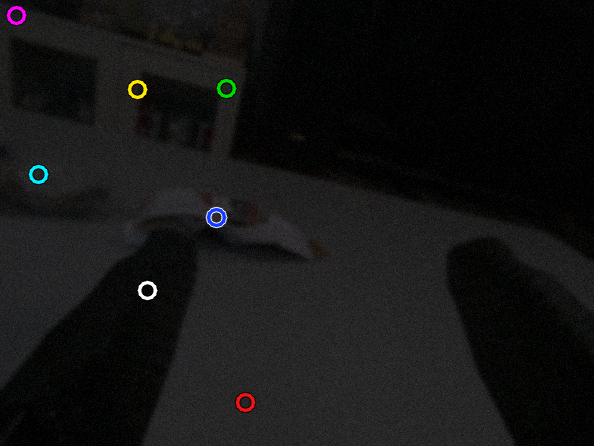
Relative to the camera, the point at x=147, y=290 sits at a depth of 7 cm.
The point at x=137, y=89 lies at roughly 111 cm from the camera.
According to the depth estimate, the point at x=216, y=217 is 40 cm from the camera.
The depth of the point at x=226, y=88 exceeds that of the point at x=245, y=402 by 88 cm.
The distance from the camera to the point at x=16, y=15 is 101 cm.
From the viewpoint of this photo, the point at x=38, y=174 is 39 cm away.
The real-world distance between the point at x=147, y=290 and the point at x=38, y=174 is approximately 41 cm.
